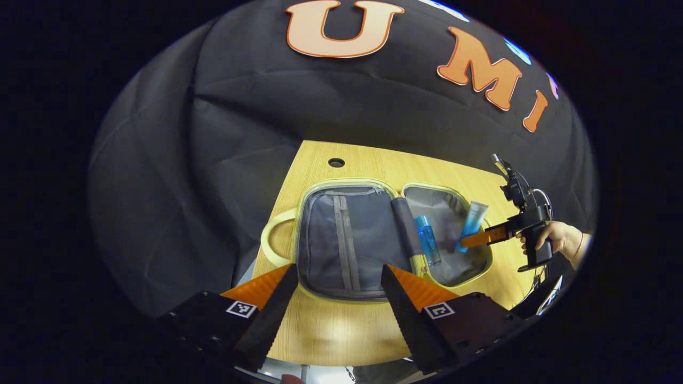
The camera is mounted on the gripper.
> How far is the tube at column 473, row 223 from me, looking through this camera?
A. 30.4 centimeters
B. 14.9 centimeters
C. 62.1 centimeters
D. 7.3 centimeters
A
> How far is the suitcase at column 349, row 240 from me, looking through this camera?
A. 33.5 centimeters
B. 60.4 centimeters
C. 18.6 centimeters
A
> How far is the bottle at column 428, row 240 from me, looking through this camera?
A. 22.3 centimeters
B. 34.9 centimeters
B
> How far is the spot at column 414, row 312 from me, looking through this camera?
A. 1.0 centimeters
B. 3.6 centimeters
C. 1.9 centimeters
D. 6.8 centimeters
D
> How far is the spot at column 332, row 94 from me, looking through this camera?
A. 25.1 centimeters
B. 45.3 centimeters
B
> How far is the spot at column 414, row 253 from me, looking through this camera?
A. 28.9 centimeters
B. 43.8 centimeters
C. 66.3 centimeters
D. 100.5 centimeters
A
